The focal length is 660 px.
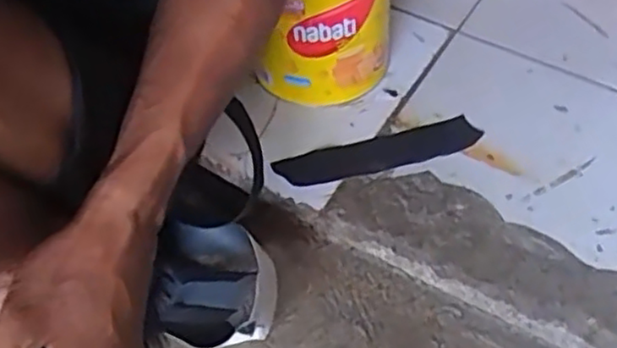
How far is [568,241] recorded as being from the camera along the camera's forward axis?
1.892ft

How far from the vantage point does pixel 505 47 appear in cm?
72.8

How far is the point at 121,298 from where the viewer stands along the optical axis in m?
0.365

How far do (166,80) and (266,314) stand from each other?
219 millimetres

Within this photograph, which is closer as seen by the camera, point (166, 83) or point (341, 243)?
point (166, 83)

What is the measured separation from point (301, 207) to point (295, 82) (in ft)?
0.432

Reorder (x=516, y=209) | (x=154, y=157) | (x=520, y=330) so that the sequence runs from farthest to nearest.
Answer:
1. (x=516, y=209)
2. (x=520, y=330)
3. (x=154, y=157)

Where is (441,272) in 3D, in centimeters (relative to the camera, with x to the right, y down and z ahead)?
(11.5, 8.5, 56.9)

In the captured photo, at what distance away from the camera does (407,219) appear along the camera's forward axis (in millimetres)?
598

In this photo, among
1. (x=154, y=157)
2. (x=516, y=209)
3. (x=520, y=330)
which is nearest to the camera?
(x=154, y=157)

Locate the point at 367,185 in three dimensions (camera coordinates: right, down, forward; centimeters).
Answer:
(5.6, 1.0, 62.3)

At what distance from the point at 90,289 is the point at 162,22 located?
178 millimetres

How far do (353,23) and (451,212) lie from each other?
0.196 m

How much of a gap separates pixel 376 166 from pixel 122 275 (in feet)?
1.039

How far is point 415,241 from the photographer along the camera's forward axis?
1.919 feet

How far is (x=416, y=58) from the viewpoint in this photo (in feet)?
2.368

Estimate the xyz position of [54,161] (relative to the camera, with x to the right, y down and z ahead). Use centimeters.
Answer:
(-13.6, -0.7, 37.6)

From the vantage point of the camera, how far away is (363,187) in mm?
621

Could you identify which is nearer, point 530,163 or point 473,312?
point 473,312

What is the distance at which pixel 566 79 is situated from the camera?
0.689 m

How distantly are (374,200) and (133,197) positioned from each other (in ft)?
0.925

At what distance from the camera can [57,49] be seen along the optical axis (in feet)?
1.190

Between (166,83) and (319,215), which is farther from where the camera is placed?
(319,215)
